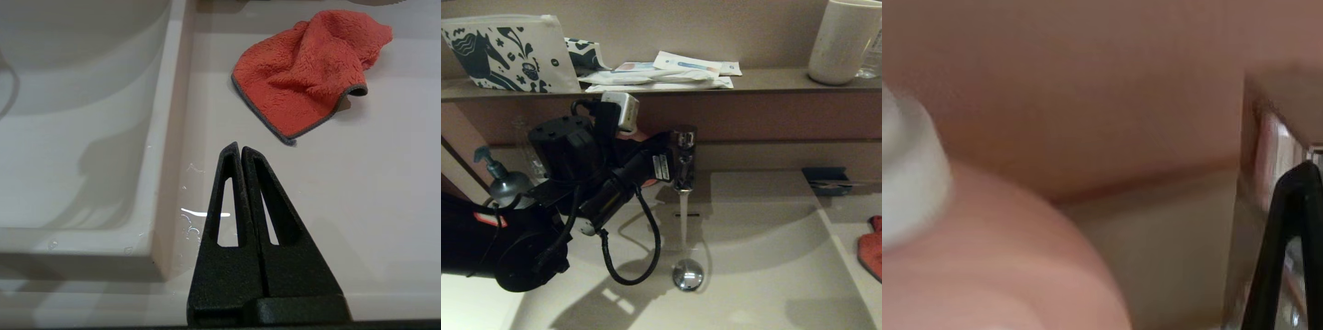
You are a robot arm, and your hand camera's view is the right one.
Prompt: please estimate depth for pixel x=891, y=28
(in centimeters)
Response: That's 20.6 centimeters.

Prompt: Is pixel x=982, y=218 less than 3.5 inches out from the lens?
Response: No

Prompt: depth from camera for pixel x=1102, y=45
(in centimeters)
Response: It's roughly 22.5 centimeters from the lens.

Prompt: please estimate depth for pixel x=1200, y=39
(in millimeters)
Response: 232 millimeters or so.

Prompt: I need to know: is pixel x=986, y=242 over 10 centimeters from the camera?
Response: Yes

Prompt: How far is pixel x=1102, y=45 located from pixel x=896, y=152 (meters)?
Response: They're about 0.099 meters apart.

